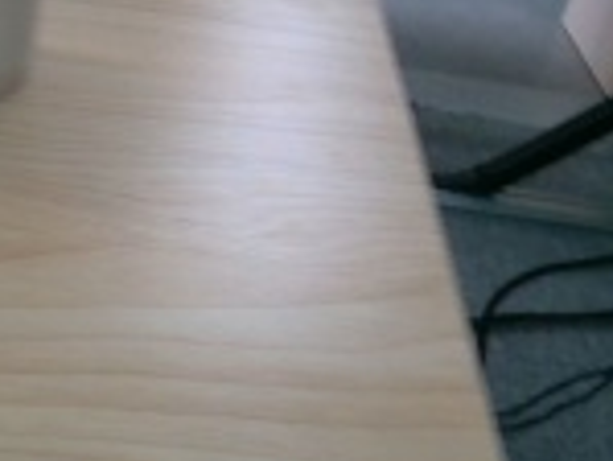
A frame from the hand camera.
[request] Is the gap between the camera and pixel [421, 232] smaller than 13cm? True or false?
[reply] False
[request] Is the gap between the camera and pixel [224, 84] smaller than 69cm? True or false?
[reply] True
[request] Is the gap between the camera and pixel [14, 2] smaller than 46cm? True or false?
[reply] True
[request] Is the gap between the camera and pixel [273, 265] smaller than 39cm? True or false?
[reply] True
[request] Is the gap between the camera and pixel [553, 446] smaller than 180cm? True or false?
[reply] True
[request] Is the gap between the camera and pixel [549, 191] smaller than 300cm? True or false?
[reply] True
